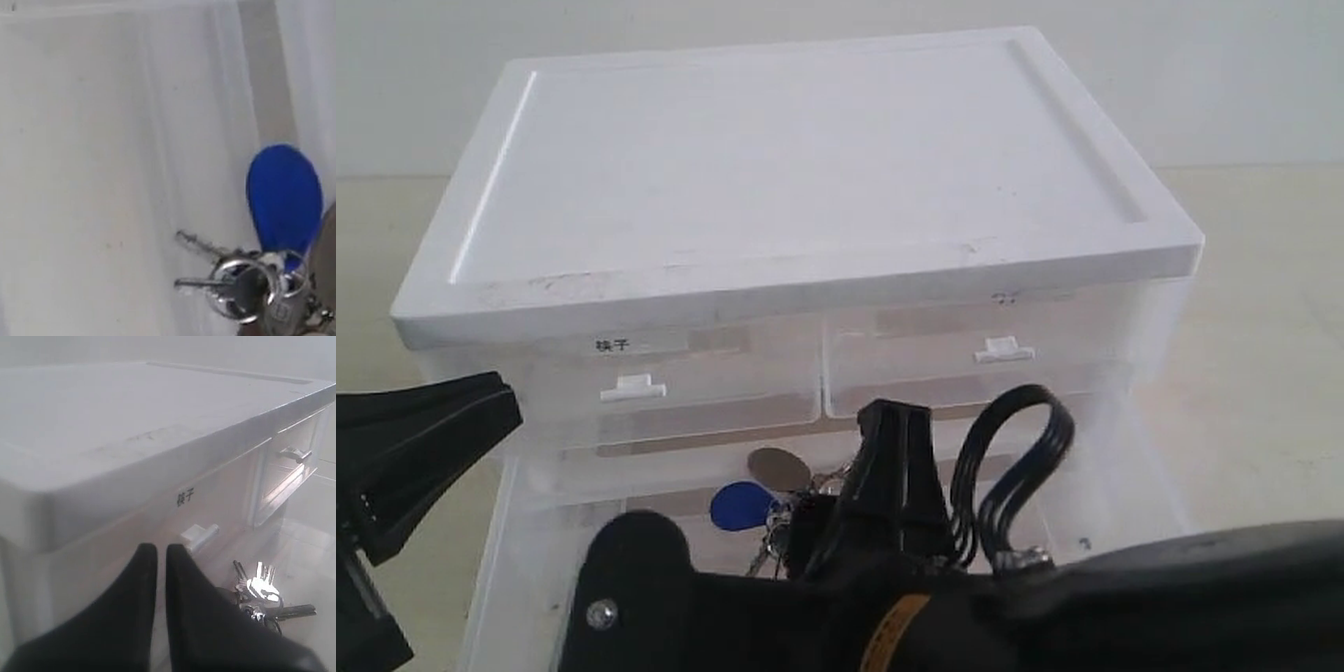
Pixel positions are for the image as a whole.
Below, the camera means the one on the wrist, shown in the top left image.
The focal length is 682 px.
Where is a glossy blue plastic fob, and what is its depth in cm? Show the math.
Position in the image: (285, 194)
Endpoints: (284, 144), (284, 250)
Span in the image = 250 − 144 = 106 px
Physical span ≈ 3.4 cm
Depth = focal length × physical span ÷ span in the image = 682 × 3.4 ÷ 106 = 21.9 cm
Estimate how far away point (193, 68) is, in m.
0.31
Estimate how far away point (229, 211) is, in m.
0.31
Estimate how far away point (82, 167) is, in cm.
28.4
